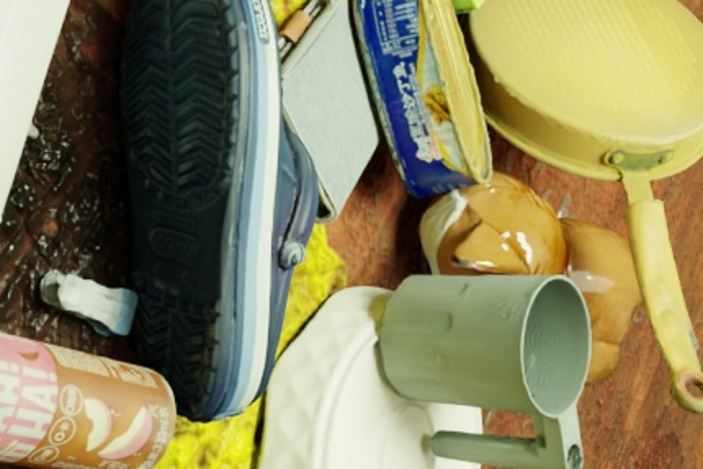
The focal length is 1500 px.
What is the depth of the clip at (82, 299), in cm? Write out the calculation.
Opposite edges: (39, 289), (134, 315)
Real size ≈ 5.1 cm
Size in the image = √((134 - 39)² + (315 - 289)²) = 98 px
Distance from the camera = focal length · real size / size in the image = 1500 · 5.1 / 98 = 78.1 cm
